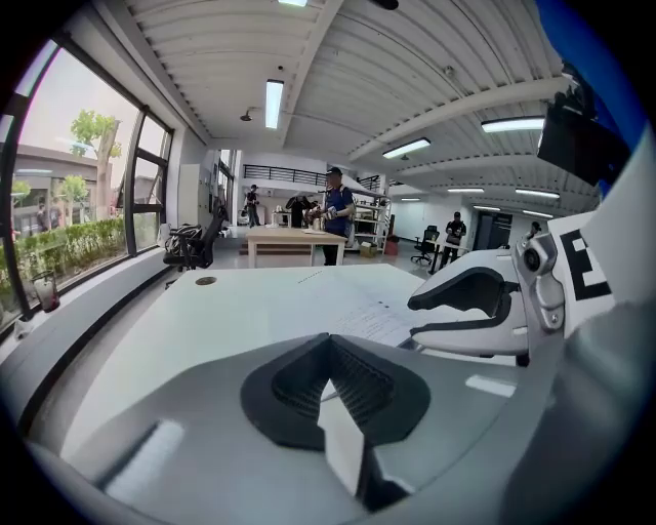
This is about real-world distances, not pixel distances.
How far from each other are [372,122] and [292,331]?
3.50m

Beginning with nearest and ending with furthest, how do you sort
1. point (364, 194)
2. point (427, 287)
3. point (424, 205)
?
point (427, 287)
point (364, 194)
point (424, 205)

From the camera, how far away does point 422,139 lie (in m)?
1.98

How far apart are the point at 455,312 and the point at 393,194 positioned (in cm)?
607.0

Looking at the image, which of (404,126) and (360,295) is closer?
(360,295)

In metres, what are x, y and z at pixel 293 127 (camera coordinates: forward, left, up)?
(2.663, 0.695, 2.828)

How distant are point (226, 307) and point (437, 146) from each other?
4303 millimetres

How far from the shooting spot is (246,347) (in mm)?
193

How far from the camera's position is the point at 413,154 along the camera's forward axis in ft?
10.38

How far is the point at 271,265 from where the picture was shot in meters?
2.88

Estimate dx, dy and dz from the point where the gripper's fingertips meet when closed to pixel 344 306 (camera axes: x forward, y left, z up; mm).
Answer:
(212, -32, -45)

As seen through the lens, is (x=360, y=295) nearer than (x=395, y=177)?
Yes

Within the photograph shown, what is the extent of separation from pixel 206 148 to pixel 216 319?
476.9 centimetres

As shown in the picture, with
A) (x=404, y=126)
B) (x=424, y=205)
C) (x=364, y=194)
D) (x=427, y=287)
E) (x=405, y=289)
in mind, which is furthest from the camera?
(x=424, y=205)

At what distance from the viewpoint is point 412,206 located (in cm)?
526.3

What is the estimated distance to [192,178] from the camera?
2.07 metres

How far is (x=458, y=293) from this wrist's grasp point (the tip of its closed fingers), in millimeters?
126

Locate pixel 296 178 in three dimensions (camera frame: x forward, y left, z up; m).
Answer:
(5.134, 1.062, 2.926)

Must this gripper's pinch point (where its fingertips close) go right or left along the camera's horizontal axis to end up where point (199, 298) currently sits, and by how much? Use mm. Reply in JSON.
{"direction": "left", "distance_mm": 288}

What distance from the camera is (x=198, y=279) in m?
0.36

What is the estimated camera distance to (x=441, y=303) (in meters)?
0.13

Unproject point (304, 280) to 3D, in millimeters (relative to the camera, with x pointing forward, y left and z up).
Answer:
(440, 62, -58)

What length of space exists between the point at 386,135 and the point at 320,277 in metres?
3.48

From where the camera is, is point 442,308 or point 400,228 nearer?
point 442,308

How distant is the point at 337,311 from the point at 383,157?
15.594 feet

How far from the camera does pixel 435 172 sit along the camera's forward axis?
3715 mm

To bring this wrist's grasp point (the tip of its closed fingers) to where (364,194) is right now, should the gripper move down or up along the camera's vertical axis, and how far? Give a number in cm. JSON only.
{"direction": "up", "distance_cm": 199.4}
